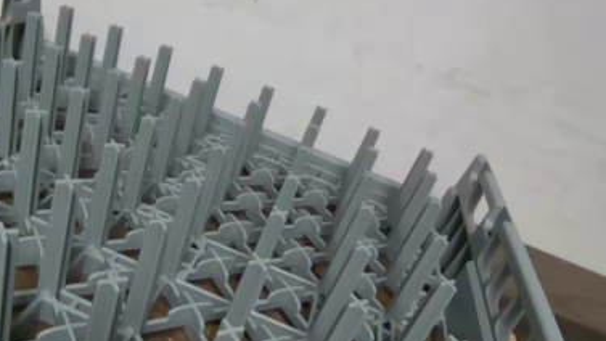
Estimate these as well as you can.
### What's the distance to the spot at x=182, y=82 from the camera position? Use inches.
24.3

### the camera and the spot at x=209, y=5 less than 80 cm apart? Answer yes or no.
yes

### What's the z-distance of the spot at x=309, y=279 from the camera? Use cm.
39.3

